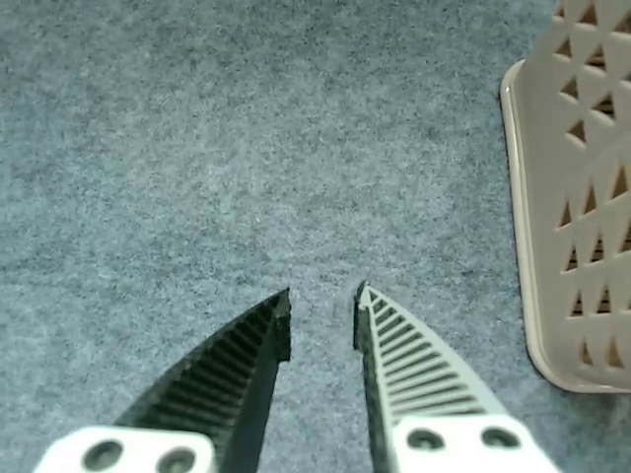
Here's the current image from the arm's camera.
how much further is the point at (217,171) than the basket wall near (582,197) from the cam
~52 mm
how much further is the point at (345,380) than the point at (470,403) from the cam
~92 mm
How far does the point at (360,84) lie from the point of view of this shot?
~205 mm
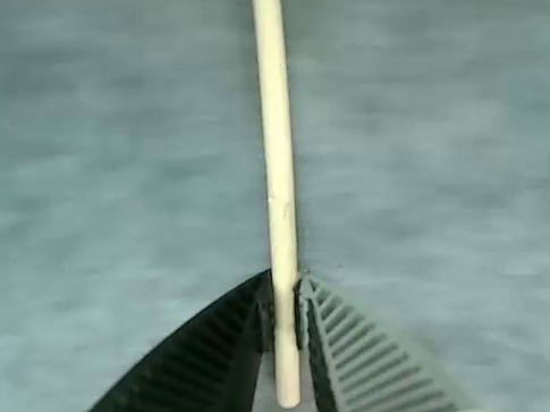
How far does the point at (538,101) lie from the point of view of this shot?
~98 mm
